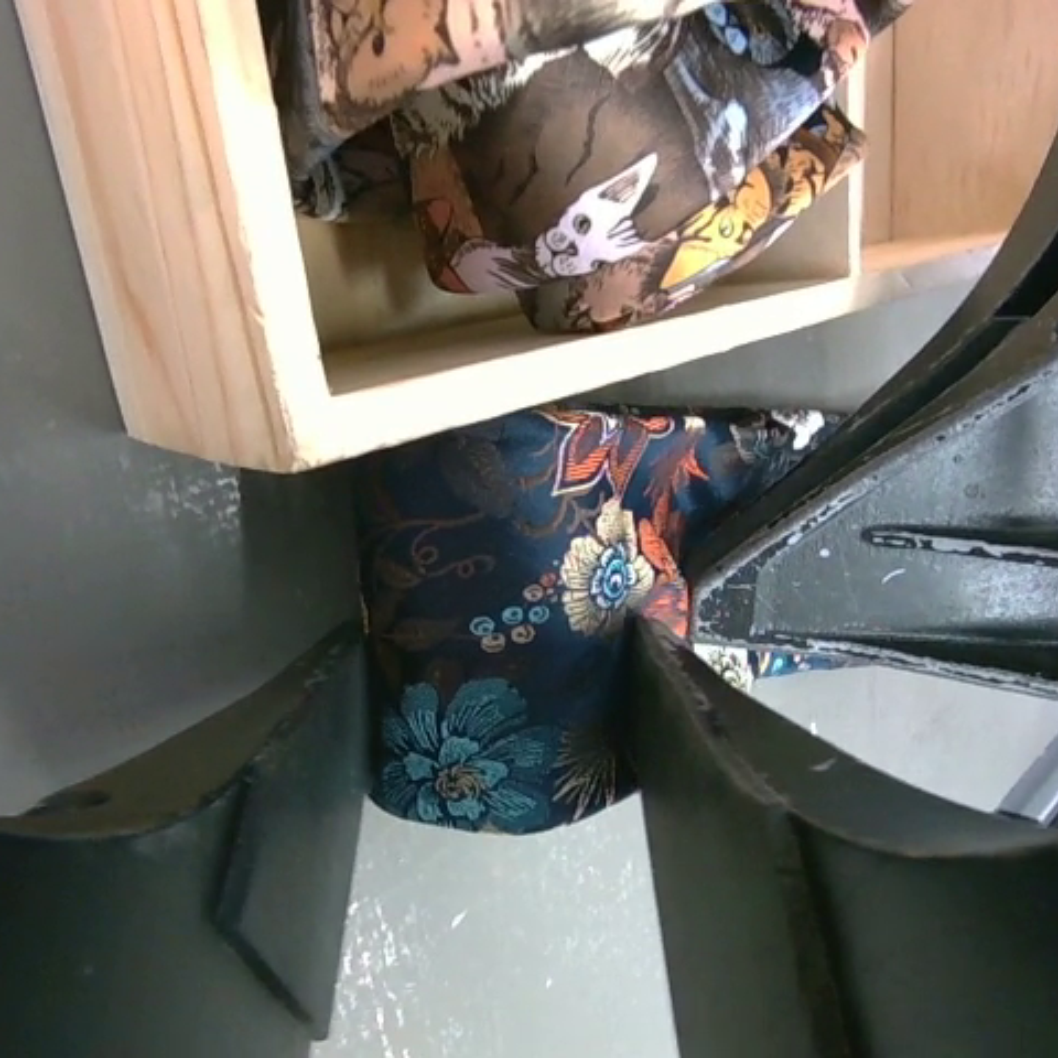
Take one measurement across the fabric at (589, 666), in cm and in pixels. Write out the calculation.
Physical span ~ 6.4 cm
Opposite edges: (589, 408), (589, 814)
Span in pixels = 814 - 408 = 406 px
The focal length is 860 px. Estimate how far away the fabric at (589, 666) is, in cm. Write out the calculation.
Distance = focal length * physical span / span in pixels = 860 * 6.4 / 406 = 13.6 cm
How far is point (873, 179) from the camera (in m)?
0.240
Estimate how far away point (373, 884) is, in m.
0.166
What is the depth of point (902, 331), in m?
0.272
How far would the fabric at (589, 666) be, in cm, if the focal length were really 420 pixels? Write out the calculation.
Distance = focal length * physical span / span in pixels = 420 * 6.4 / 406 = 6.6 cm
